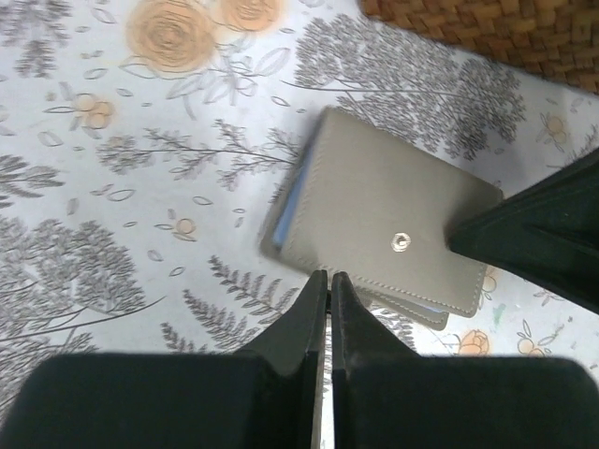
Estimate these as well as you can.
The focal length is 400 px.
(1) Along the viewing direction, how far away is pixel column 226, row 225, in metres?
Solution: 0.196 m, roughly.
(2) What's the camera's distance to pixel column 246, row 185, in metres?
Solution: About 0.198 m from the camera.
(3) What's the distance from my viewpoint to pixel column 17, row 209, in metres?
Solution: 0.187 m, roughly.
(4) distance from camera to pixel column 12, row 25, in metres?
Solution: 0.191 m, roughly.
